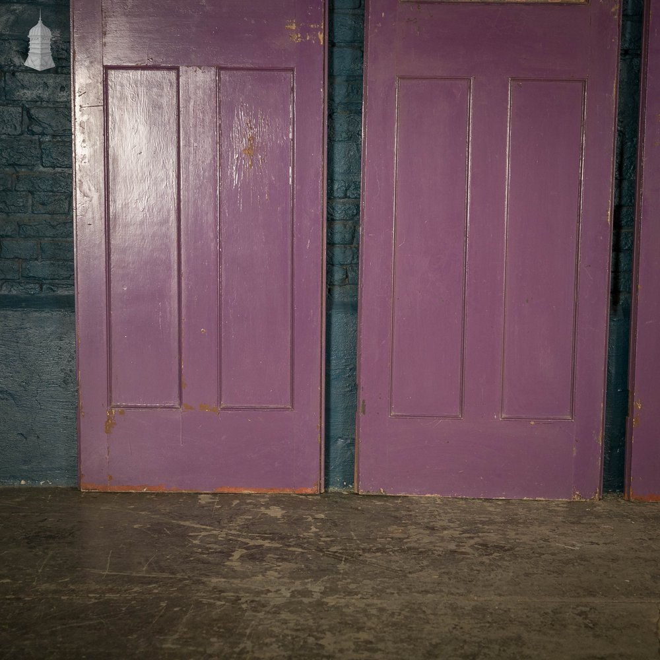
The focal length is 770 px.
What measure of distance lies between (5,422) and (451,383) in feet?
6.45

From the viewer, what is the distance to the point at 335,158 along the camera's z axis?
10.9 ft

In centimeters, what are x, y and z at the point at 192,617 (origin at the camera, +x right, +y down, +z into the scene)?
(-40, 83, 221)

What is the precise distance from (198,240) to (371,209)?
0.74 metres

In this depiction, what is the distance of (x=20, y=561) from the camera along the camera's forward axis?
2592 millimetres

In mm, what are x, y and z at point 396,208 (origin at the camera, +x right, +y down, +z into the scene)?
(277, -509, 3207)

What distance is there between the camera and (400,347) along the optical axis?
3.26 meters

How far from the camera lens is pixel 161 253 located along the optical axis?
325cm

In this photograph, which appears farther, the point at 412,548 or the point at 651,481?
the point at 651,481

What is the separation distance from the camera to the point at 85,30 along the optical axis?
10.3 feet

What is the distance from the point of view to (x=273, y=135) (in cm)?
320

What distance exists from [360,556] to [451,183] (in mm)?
1540

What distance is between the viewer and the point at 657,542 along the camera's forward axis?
9.32 ft

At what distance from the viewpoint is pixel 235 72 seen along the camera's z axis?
3.17 meters

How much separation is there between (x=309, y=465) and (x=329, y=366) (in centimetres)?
44

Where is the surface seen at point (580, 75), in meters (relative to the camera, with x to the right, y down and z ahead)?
(1.02, -1.03, 3.12)

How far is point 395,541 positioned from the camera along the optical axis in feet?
9.20

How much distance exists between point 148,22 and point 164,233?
860 millimetres

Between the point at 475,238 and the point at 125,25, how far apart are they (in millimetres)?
1688

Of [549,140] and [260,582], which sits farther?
[549,140]

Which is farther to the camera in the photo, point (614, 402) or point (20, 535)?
point (614, 402)
